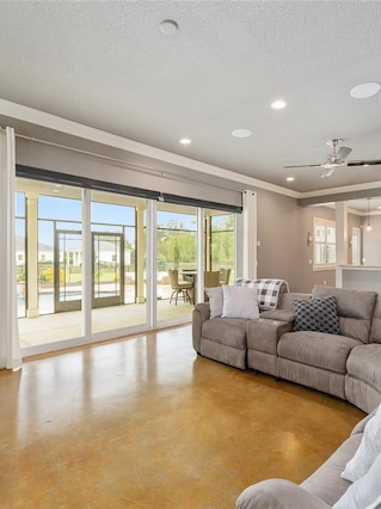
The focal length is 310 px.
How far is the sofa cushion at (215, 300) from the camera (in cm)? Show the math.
Edge pixels: (213, 287), (217, 317)
True size ~ 38.5 cm
Apparent size = sqrt((217 - 213)**2 + (317 - 287)**2) = 30 px
Distance = focal length * true size / apparent size = 310 * 38.5 / 30 = 397.8 cm
